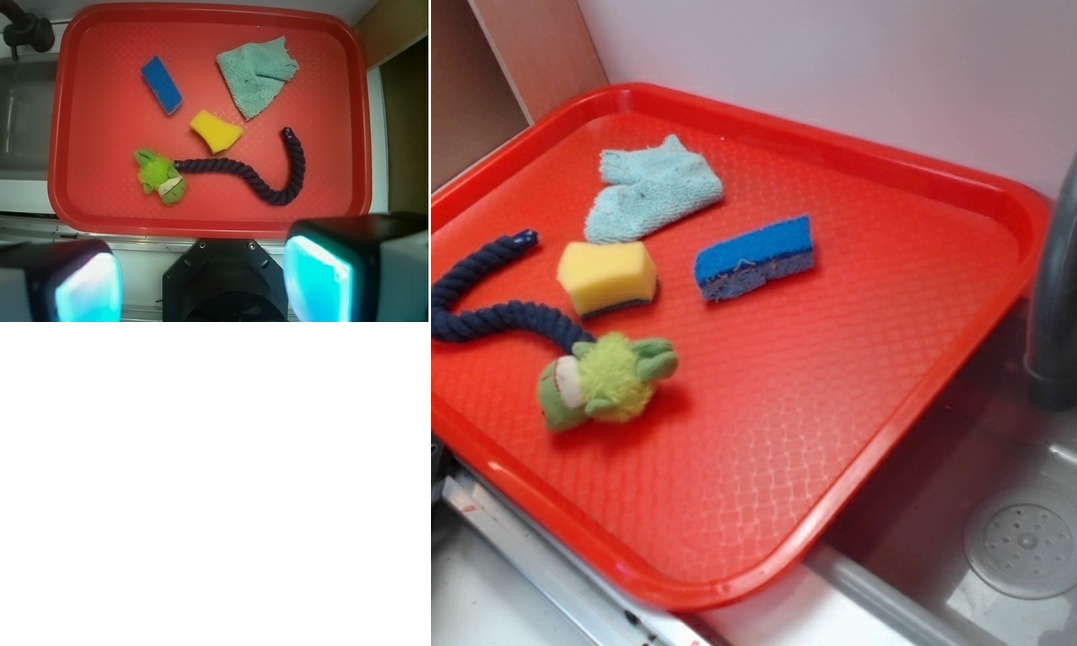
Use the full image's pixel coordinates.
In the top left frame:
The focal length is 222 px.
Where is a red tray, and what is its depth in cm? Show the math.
Pixel: (73, 134)
Endpoints: (53, 116), (369, 126)
Span in pixels = √((369 - 53)² + (126 - 116)²) = 316 px
Actual span ≈ 39.3 cm
Distance = focal length · actual span / span in pixels = 222 · 39.3 / 316 = 27.6 cm
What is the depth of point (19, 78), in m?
0.281
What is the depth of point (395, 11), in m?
0.206
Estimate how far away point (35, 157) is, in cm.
27.2
